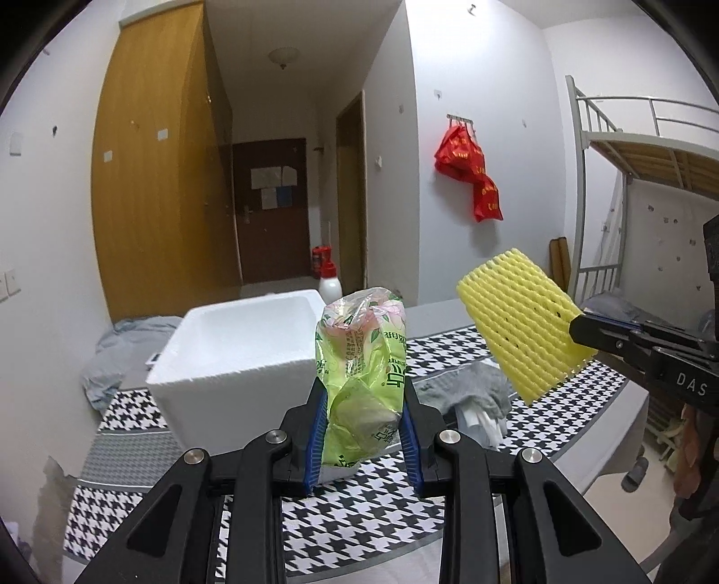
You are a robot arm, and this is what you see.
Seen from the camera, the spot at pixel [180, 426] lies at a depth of 0.2 m.
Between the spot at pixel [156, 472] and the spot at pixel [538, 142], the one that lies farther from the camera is the spot at pixel [538, 142].
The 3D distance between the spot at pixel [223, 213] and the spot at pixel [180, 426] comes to 2.9 m.
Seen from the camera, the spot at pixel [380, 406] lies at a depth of 0.1 m.
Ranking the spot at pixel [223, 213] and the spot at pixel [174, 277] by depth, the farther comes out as the spot at pixel [223, 213].
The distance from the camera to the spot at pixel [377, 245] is 2.1 m.
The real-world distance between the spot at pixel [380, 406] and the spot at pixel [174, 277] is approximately 1.5 m.
